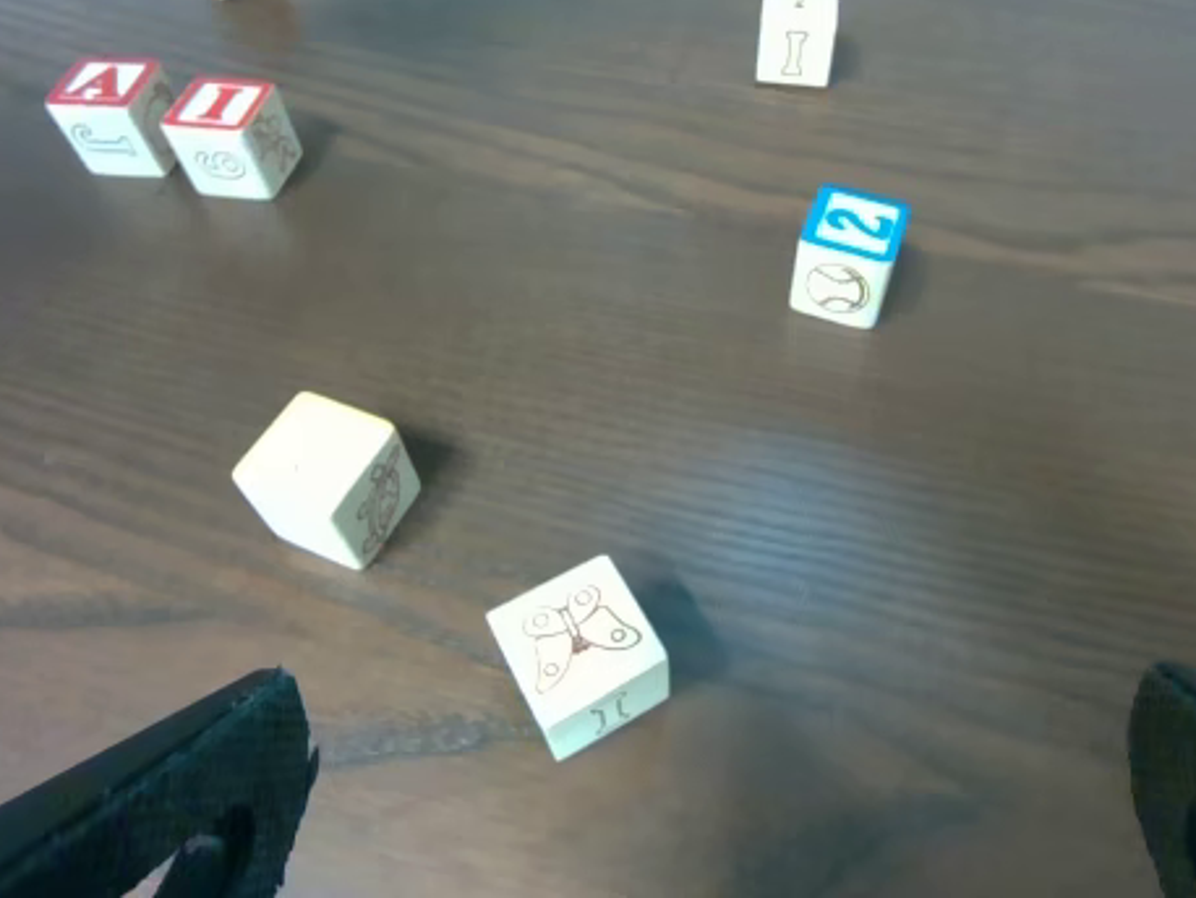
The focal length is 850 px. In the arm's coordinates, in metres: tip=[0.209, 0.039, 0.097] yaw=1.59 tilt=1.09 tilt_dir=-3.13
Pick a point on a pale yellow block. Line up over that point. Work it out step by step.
Pale yellow block: at (327, 476)
Where the gripper would land: (697, 896)
Error right in the picture ≈ -0.089 m
Error up in the picture ≈ 0.084 m
Picture right, in the arm's axes = (cos(yaw), sin(yaw)) = (cos(1.59), sin(1.59)) = (-0.019, 1.000)
Picture up, in the arm's axes = (-sin(yaw), cos(yaw)) = (-1.000, -0.019)
Move = error right * picture right + error up * picture up = -0.089 * (-0.019, 1.000) + 0.084 * (-1.000, -0.019) = (-0.082, -0.091) m
Target = tip + move = (0.209, 0.039) + (-0.082, -0.091) = (0.127, -0.052) m
Distance to move = sqrt((-0.082)^2 + (-0.091)^2) = 0.122 m
Lined up before moving (within 0.02 m)? 0.122 >= 0.02, so no
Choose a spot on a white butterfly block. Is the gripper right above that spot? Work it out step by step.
White butterfly block: at (575, 651)
Where the gripper would land: (697, 896)
Error right in the picture ≈ -0.026 m
Error up in the picture ≈ 0.043 m
Picture right, in the arm's axes = (cos(yaw), sin(yaw)) = (cos(1.59), sin(1.59)) = (-0.019, 1.000)
Picture up, in the arm's axes = (-sin(yaw), cos(yaw)) = (-1.000, -0.019)
Move = error right * picture right + error up * picture up = -0.026 * (-0.019, 1.000) + 0.043 * (-1.000, -0.019) = (-0.043, -0.027) m
Target = tip + move = (0.209, 0.039) + (-0.043, -0.027) = (0.166, 0.012) m
Distance to move = sqrt((-0.043)^2 + (-0.027)^2) = 0.051 m
Lined up (within 0.02 m)? 0.051 >= 0.02, so no
